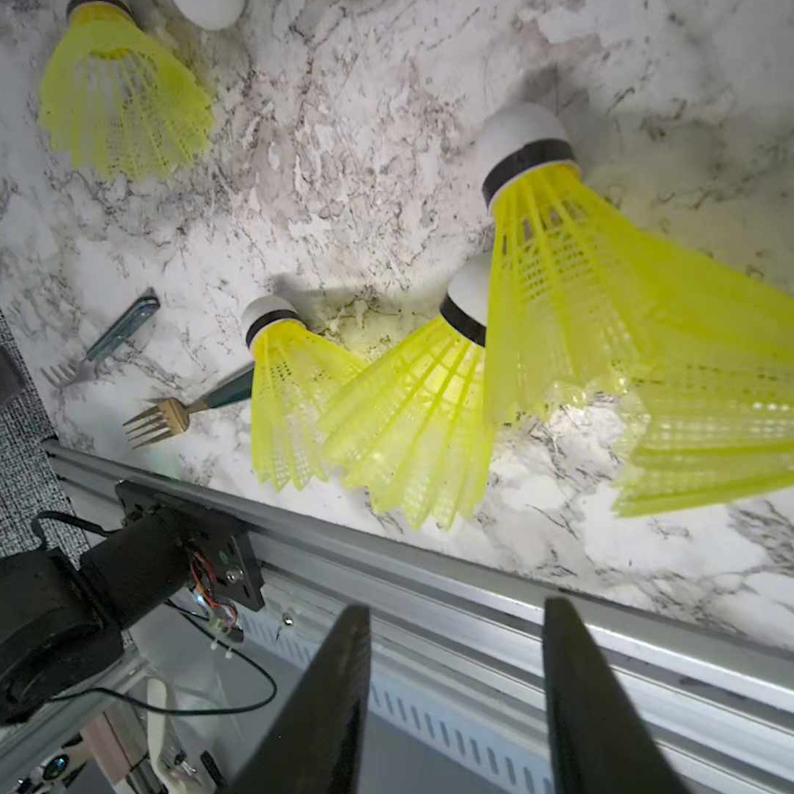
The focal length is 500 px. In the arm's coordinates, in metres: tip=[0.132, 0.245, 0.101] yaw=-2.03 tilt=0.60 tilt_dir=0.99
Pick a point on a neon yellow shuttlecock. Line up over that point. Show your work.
Neon yellow shuttlecock: pixel (123, 105)
Spot straight below the gripper: (610, 426)
Error right in the picture ~ -0.208 m
Error up in the picture ~ 0.092 m
Picture right, in the arm's axes = (cos(yaw), sin(yaw)) = (cos(-2.03), sin(-2.03)) = (-0.443, -0.896)
Picture up, in the arm's axes = (-sin(yaw), cos(yaw)) = (0.896, -0.443)
Move = error right * picture right + error up * picture up = -0.208 * (-0.443, -0.896) + 0.092 * (0.896, -0.443) = (0.175, 0.146) m
Goal = tip + move = (0.132, 0.245) + (0.175, 0.146) = (0.307, 0.391) m
Distance to move = sqrt(0.175**2 + 0.146**2) = 0.228 m
Already lined up (within 0.02 m)? 0.228 >= 0.02, so no
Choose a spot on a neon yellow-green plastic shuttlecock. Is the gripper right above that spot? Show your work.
Neon yellow-green plastic shuttlecock: pixel (551, 212)
Spot straight below the gripper: (610, 426)
Error right in the picture ~ -0.012 m
Error up in the picture ~ 0.067 m
Picture right, in the arm's axes = (cos(yaw), sin(yaw)) = (cos(-2.03), sin(-2.03)) = (-0.443, -0.896)
Picture up, in the arm's axes = (-sin(yaw), cos(yaw)) = (0.896, -0.443)
Move = error right * picture right + error up * picture up = -0.012 * (-0.443, -0.896) + 0.067 * (0.896, -0.443) = (0.065, -0.019) m
Goal = tip + move = (0.132, 0.245) + (0.065, -0.019) = (0.197, 0.226) m
Distance to move = sqrt(0.065**2 + (-0.019)**2) = 0.068 m
Lined up (within 0.02 m)? 0.068 >= 0.02, so no
